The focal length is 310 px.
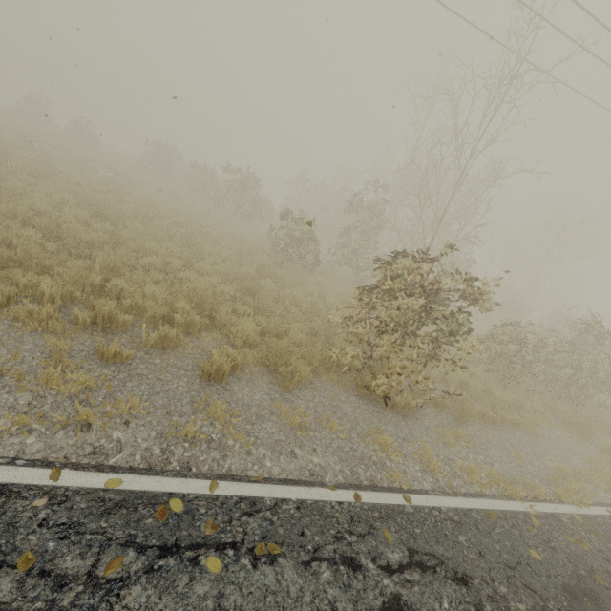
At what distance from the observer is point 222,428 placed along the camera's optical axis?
4133 millimetres

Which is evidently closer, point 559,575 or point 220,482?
point 220,482

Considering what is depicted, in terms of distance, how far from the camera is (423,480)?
4672 mm

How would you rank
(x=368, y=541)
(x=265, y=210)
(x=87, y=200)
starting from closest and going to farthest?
(x=368, y=541)
(x=87, y=200)
(x=265, y=210)

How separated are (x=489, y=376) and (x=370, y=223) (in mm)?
7630

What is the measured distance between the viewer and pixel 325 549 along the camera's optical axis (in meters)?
2.99

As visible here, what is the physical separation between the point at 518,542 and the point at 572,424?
740 centimetres

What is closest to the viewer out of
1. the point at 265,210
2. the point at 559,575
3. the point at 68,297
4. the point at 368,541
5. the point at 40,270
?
the point at 368,541

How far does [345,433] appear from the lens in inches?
197

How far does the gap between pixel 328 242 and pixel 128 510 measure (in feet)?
86.0

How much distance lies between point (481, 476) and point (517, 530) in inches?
43.8

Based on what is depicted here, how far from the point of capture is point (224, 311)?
689 centimetres

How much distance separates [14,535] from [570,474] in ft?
29.9

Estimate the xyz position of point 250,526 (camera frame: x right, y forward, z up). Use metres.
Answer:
(-0.53, 2.93, -2.12)

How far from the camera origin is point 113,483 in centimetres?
281

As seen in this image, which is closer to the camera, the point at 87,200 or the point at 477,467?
the point at 477,467

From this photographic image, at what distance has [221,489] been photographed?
3174 millimetres

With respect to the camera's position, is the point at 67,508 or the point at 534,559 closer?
the point at 67,508

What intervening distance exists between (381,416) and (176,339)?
4113mm

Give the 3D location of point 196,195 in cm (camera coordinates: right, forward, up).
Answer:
(-816, 2280, 823)

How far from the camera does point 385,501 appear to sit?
385 centimetres

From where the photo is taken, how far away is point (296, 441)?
4434 millimetres

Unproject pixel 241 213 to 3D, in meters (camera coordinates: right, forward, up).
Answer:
(-4.38, 20.78, 6.27)
